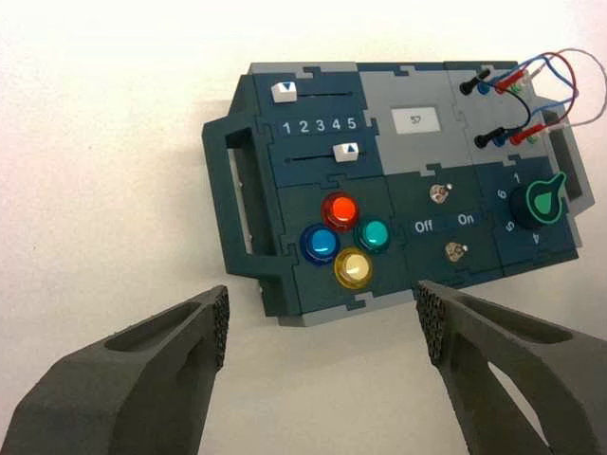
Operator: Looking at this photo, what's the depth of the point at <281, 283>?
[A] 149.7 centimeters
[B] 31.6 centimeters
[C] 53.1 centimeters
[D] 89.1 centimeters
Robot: B
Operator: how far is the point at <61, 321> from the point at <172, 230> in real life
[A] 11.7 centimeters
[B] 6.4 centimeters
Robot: A
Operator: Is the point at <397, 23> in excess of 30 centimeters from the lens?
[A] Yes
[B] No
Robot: A
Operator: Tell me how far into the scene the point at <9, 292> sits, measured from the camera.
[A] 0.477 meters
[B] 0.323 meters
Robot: B
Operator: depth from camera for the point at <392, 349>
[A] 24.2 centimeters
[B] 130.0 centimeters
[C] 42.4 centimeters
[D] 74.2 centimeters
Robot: C
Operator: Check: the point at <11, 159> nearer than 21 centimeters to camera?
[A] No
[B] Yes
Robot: A
